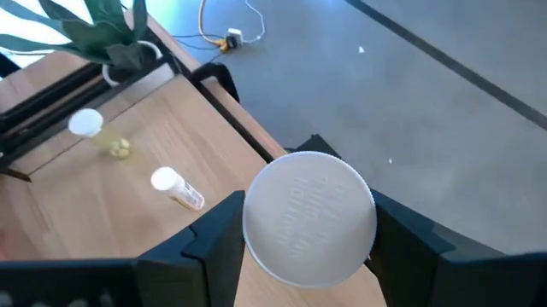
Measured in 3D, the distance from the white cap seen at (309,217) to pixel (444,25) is 6.5 feet.
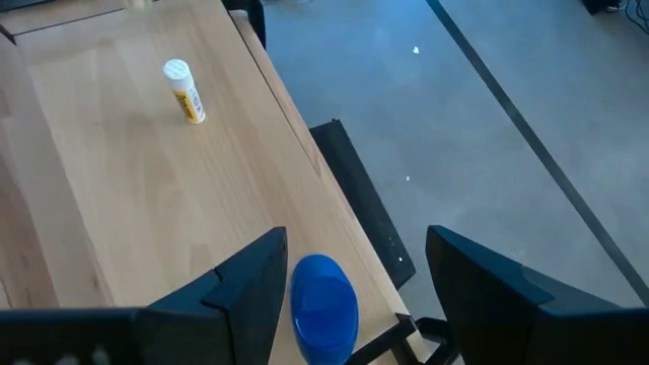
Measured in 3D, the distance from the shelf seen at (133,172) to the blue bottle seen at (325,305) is 0.7 feet.
